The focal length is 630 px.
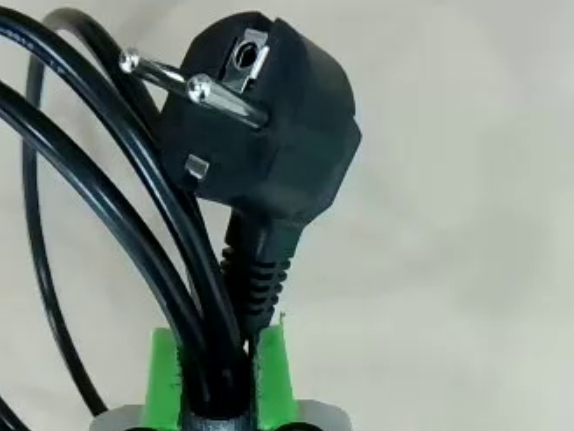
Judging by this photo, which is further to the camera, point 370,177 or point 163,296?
point 370,177

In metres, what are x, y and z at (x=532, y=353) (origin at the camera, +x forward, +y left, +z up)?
(0.283, -0.118, -0.063)

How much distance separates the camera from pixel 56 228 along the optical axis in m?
0.28

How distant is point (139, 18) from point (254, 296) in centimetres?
14.2

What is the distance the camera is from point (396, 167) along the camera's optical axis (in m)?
0.25

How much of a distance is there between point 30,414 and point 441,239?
0.25 metres

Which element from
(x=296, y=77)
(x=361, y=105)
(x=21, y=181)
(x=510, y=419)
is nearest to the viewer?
(x=296, y=77)

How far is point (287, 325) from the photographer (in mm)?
290

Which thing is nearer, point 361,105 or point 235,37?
point 235,37

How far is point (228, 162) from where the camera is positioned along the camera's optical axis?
0.397ft

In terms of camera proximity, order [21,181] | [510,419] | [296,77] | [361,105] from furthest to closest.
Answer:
1. [510,419]
2. [21,181]
3. [361,105]
4. [296,77]

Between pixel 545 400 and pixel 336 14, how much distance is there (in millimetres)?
211

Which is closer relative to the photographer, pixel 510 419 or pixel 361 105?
pixel 361 105

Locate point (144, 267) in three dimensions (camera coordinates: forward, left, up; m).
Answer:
(0.128, 0.029, -0.011)

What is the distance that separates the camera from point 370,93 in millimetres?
240

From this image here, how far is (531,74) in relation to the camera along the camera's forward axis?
9.02 inches

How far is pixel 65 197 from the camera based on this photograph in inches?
10.74

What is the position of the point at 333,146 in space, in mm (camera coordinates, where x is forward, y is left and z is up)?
(128, -9, 14)

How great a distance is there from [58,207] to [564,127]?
0.722 ft

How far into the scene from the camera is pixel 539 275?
0.871ft

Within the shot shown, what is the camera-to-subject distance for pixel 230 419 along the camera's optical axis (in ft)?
0.46

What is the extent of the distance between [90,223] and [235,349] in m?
0.16
